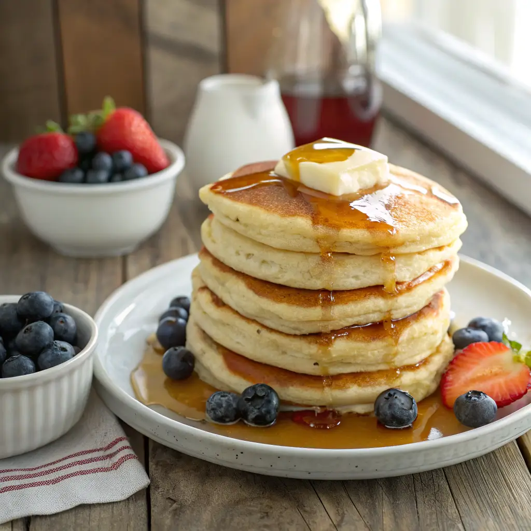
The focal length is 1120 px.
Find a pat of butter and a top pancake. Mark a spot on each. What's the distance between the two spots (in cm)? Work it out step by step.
Pat of butter: at (335, 167), depth ≈ 48.1 cm
Top pancake: at (337, 216), depth ≈ 46.5 cm
Gap across the image ≈ 2.2 cm
Depth gap = 48.1 - 46.5 = 1.6 cm
Straight-line distance = √(gap across the image² + depth gap²) = √(2.2² + 1.6²) = 2.7 cm
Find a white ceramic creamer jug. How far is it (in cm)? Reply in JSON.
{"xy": [235, 126], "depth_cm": 70.2}
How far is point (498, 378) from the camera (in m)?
0.48
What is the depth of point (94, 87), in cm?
83.5
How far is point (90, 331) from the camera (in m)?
0.49
